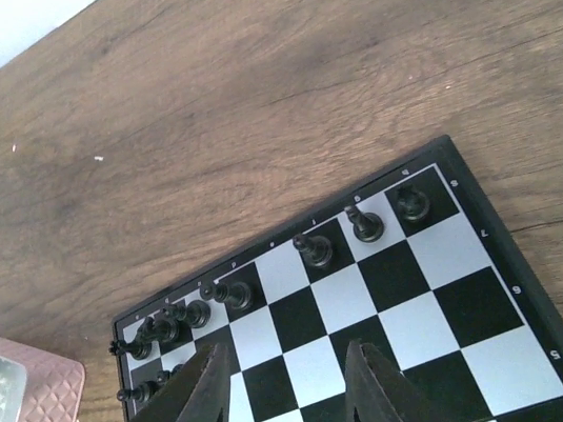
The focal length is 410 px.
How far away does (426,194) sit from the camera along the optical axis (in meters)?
0.231

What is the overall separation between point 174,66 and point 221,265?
22.5cm

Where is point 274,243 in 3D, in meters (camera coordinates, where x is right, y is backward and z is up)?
(-0.005, -0.270, -0.021)

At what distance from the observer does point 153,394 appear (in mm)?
282

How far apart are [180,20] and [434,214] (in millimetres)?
336

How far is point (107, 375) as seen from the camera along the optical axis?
13.06 inches

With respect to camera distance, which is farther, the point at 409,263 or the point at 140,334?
the point at 140,334

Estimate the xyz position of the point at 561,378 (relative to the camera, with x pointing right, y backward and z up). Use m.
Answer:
(0.124, -0.178, -0.074)

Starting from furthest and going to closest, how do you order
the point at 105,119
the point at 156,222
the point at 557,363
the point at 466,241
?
the point at 105,119 > the point at 156,222 > the point at 466,241 > the point at 557,363

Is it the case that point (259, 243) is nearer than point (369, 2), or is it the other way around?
point (259, 243)

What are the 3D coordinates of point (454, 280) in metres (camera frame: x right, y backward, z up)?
(0.089, -0.211, -0.036)

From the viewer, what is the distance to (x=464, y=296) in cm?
20.6

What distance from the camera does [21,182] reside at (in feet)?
1.600

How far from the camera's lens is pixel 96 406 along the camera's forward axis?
12.92 inches

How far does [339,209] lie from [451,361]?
0.105 meters

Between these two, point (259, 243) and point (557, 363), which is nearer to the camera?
point (557, 363)

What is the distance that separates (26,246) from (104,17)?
288 millimetres

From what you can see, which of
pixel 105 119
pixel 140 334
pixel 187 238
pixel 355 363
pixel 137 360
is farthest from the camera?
pixel 105 119

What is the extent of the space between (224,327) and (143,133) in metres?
0.221

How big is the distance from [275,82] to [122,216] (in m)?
0.185

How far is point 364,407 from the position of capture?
0.263 feet

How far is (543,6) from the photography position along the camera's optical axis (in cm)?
24.5

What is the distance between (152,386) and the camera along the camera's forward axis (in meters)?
0.283
